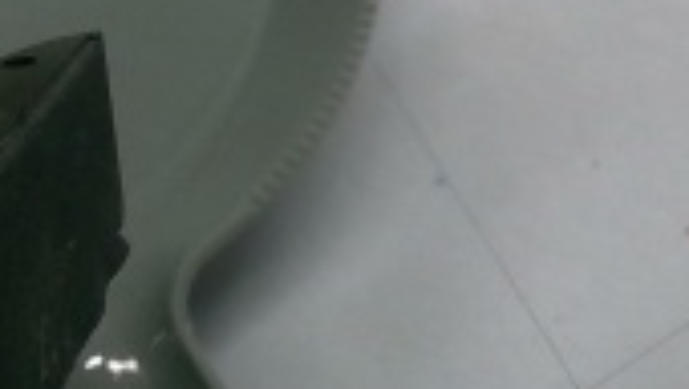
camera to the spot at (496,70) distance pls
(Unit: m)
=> 0.184
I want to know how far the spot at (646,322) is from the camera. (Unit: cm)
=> 17.1
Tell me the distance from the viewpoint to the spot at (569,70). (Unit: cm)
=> 18.5
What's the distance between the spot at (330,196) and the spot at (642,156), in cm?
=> 6.6
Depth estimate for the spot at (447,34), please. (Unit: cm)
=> 18.6
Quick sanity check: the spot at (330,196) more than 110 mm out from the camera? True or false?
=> True.
